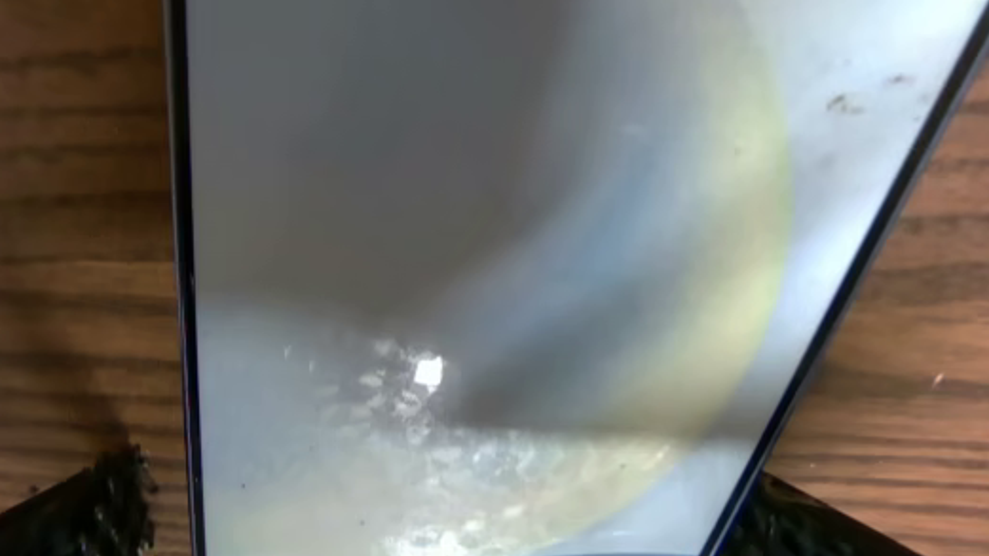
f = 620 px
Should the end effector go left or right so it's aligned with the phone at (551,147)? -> right
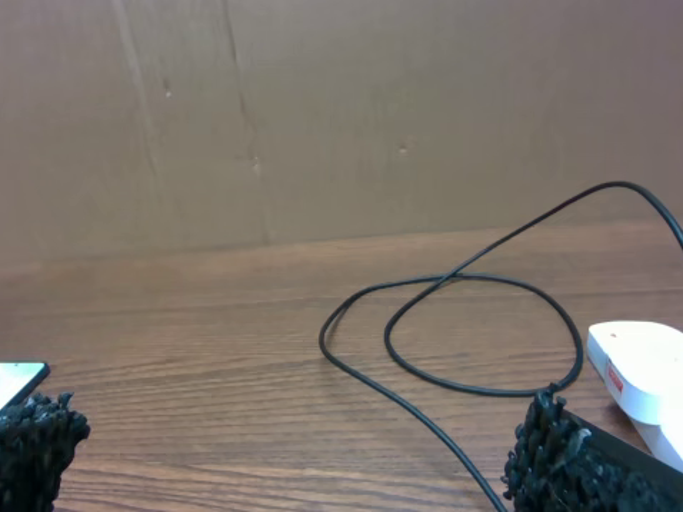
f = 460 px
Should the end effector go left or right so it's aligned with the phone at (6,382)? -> left
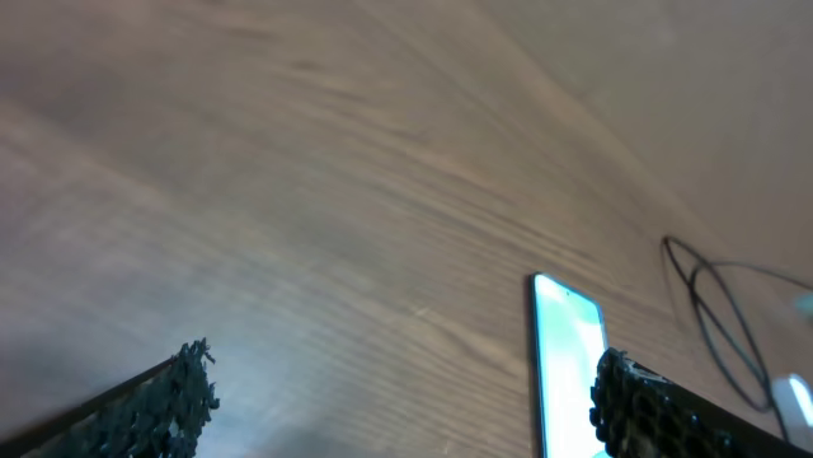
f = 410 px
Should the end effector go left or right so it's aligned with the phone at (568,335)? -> right
